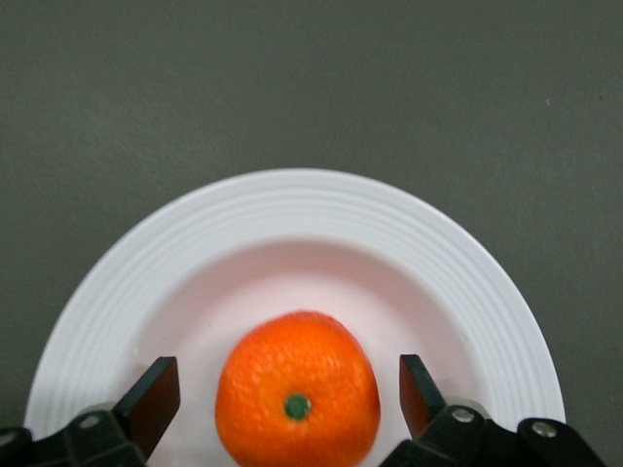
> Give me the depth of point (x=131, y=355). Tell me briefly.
0.163 m from the camera.
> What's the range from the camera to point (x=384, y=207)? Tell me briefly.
0.171 m or so.
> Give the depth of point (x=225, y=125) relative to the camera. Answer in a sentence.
It's 0.209 m away.
